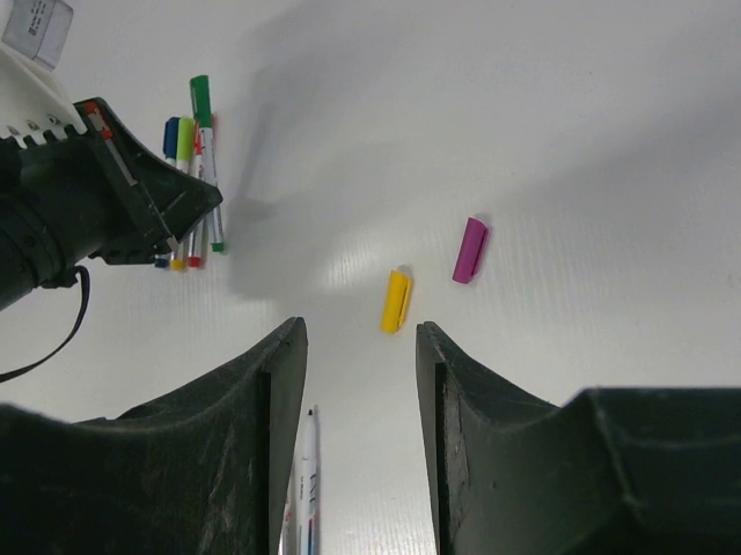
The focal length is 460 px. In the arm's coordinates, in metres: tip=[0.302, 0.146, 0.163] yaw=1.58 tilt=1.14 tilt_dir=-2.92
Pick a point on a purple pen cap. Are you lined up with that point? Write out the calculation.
Purple pen cap: pixel (477, 231)
Where the gripper would land, going straight down: (474, 348)
Offset right in the picture: about 0.006 m
Offset up in the picture: about 0.074 m
Picture right, in the arm's axes = (cos(yaw), sin(yaw)) = (cos(1.58), sin(1.58)) = (-0.009, 1.000)
Picture up, in the arm's axes = (-sin(yaw), cos(yaw)) = (-1.000, -0.009)
Move = offset right * picture right + offset up * picture up = 0.006 * (-0.009, 1.000) + 0.074 * (-1.000, -0.009) = (-0.074, 0.005) m
Goal = tip + move = (0.302, 0.146) + (-0.074, 0.005) = (0.228, 0.151) m
Distance to move = sqrt((-0.074)^2 + 0.005^2) = 0.074 m
Lined up (within 0.02 m)? 0.074 >= 0.02, so no
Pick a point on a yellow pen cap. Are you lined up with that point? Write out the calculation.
Yellow pen cap: pixel (400, 282)
Where the gripper would land, going straight down: (474, 348)
Offset right in the picture: about -0.047 m
Offset up in the picture: about 0.043 m
Picture right, in the arm's axes = (cos(yaw), sin(yaw)) = (cos(1.58), sin(1.58)) = (-0.009, 1.000)
Picture up, in the arm's axes = (-sin(yaw), cos(yaw)) = (-1.000, -0.009)
Move = offset right * picture right + offset up * picture up = -0.047 * (-0.009, 1.000) + 0.043 * (-1.000, -0.009) = (-0.043, -0.047) m
Goal = tip + move = (0.302, 0.146) + (-0.043, -0.047) = (0.259, 0.099) m
Distance to move = sqrt((-0.043)^2 + (-0.047)^2) = 0.064 m
Lined up (within 0.02 m)? 0.064 >= 0.02, so no
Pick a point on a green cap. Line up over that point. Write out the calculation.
Green cap: pixel (186, 130)
Where the gripper would land, going straight down: (474, 348)
Offset right in the picture: about -0.250 m
Offset up in the picture: about 0.197 m
Picture right, in the arm's axes = (cos(yaw), sin(yaw)) = (cos(1.58), sin(1.58)) = (-0.009, 1.000)
Picture up, in the arm's axes = (-sin(yaw), cos(yaw)) = (-1.000, -0.009)
Move = offset right * picture right + offset up * picture up = -0.250 * (-0.009, 1.000) + 0.197 * (-1.000, -0.009) = (-0.195, -0.252) m
Goal = tip + move = (0.302, 0.146) + (-0.195, -0.252) = (0.107, -0.106) m
Distance to move = sqrt((-0.195)^2 + (-0.252)^2) = 0.319 m
Lined up to begin with (within 0.02 m)? 0.319 >= 0.02, so no
